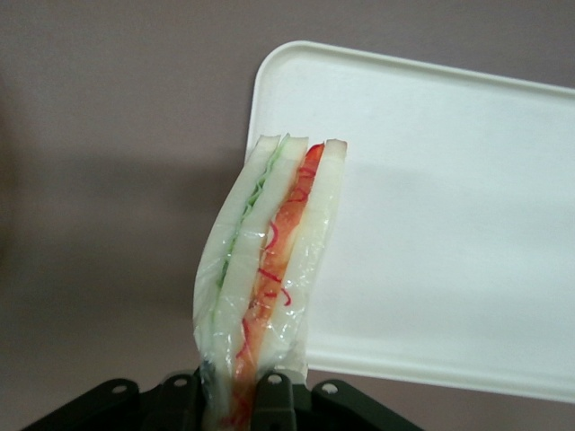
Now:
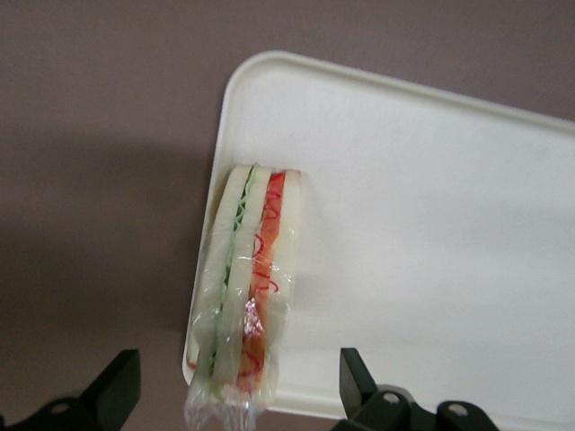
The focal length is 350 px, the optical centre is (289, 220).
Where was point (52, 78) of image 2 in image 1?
[108, 77]
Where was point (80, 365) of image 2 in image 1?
[135, 330]
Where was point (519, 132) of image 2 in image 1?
[524, 101]
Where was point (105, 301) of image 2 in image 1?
[155, 271]
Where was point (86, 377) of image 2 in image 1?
[141, 341]
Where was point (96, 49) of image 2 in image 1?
[144, 49]
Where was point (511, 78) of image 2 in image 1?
[513, 51]
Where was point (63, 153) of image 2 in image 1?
[118, 141]
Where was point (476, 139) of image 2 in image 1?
[483, 109]
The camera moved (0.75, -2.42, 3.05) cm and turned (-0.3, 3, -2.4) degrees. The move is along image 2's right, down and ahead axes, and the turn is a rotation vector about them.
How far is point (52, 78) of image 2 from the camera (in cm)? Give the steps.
Same point in image 1: (108, 77)
Lens distortion: small
Corrected for the turn = (108, 77) rotated by (0.3, -3, 2.4) degrees = (90, 63)
Parallax in x = 90 − 52 = 38 px
Pixels from centre = 90 − 289 = -199 px
Depth = (focal length × move right − pixels from centre × move ahead) / parallax = (350 × 0.75 − (-199) × 3.05) / 38 = (262.5 − (-606.95)) / 38 = 869.45 / 38 = 22.9 cm
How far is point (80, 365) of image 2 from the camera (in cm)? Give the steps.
Same point in image 1: (135, 330)
Lens distortion: small
Corrected for the turn = (135, 330) rotated by (0.3, -3, 2.4) degrees = (108, 324)
Parallax in y = 324 − 365 = -41 px
Pixels from centre = 324 − 220 = 104 px
Depth = (focal length × move down − pixels from centre × move ahead) / parallax = (350 × (-2.42) − 104 × 3.05) / (-41) = (-847 − 317.2) / (-41) = -1164.2 / (-41) = 28.4 cm
